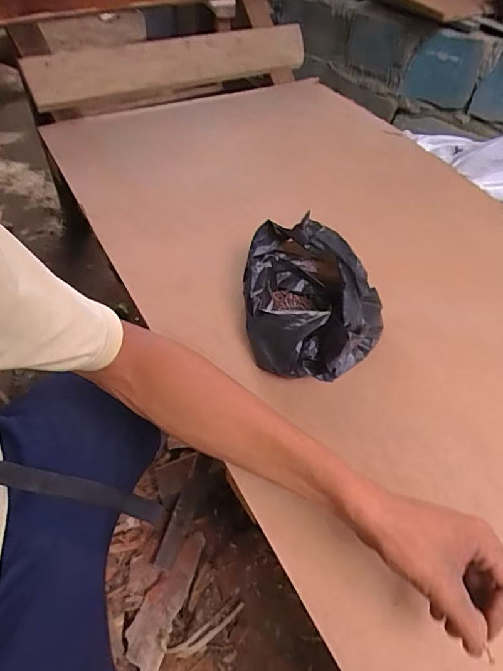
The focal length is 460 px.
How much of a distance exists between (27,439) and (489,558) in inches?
18.54

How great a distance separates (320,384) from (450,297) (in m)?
0.27

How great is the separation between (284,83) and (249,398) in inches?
34.41

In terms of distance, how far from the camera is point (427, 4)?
130.4 cm

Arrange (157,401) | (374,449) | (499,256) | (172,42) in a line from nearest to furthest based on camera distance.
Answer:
(157,401)
(374,449)
(499,256)
(172,42)

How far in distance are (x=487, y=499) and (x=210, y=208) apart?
580mm

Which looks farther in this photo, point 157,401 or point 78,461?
point 78,461

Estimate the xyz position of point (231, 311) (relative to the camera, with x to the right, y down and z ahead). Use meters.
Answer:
(-0.026, -0.032, 0.606)

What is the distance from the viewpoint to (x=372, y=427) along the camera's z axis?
507mm

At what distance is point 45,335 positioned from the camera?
33.0 centimetres

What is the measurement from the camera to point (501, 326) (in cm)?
62.2

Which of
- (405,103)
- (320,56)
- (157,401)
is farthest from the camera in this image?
(320,56)

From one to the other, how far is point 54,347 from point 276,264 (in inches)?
13.01

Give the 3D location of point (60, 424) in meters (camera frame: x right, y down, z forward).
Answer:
(-0.229, 0.107, 0.551)

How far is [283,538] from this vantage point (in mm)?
434

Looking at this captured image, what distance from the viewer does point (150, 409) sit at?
0.40 m

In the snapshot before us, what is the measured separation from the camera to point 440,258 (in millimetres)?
749

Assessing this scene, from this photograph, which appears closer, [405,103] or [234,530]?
[234,530]

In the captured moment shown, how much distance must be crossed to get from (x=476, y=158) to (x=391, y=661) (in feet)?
4.46

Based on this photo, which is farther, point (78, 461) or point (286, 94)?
point (286, 94)

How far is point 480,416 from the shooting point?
515mm

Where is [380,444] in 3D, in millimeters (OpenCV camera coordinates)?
(138, 117, 493)

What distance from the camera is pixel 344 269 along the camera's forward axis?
553mm
